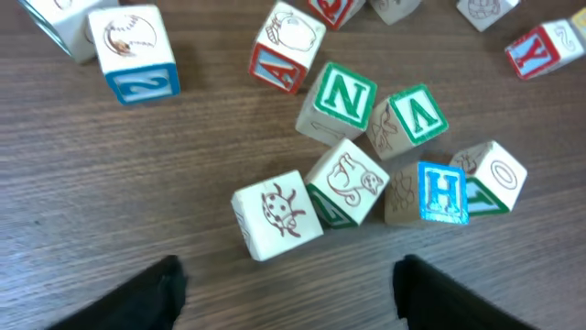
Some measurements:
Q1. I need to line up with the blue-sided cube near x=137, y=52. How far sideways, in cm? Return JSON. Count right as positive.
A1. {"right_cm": -6.6}

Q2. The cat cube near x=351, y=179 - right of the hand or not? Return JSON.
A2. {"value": true}

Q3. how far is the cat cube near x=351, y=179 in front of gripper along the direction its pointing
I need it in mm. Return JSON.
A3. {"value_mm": 49}

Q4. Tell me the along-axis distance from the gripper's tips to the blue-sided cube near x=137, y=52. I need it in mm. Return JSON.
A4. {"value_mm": 63}

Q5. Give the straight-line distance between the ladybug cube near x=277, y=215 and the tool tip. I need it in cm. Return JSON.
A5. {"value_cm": 3.1}

